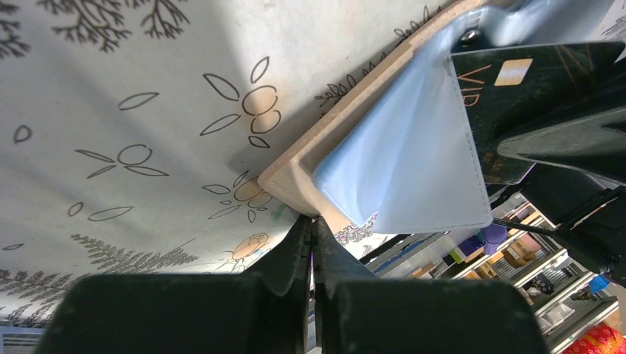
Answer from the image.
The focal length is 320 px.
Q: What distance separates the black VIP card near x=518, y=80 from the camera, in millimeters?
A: 109 mm
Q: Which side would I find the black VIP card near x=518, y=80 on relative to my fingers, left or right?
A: right
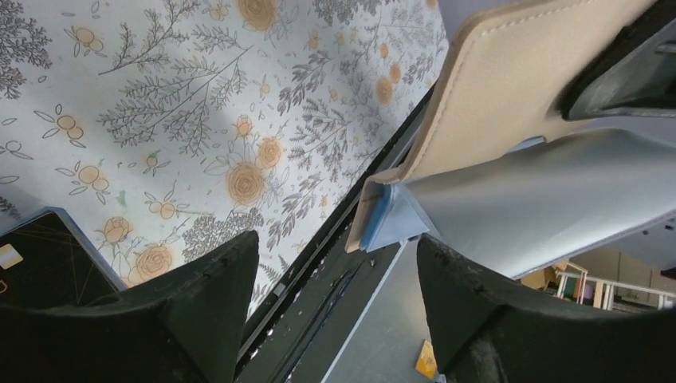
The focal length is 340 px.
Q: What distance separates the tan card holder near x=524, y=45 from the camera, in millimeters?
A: 83 mm
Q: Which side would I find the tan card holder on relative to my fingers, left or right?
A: right
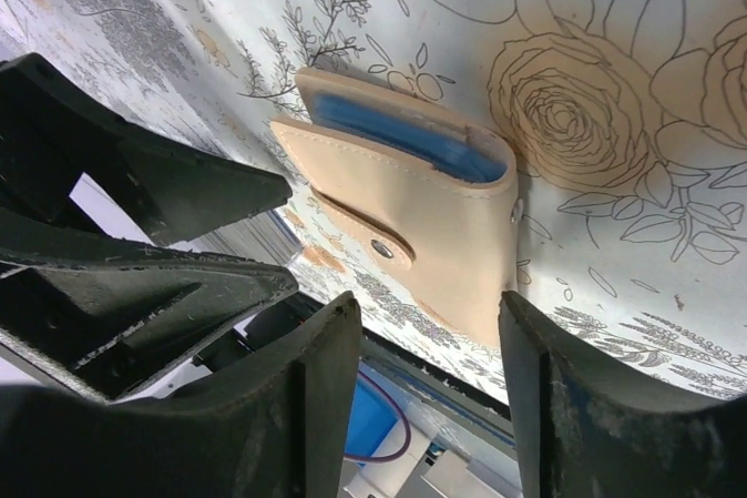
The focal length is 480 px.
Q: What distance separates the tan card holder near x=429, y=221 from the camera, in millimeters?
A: 137 mm
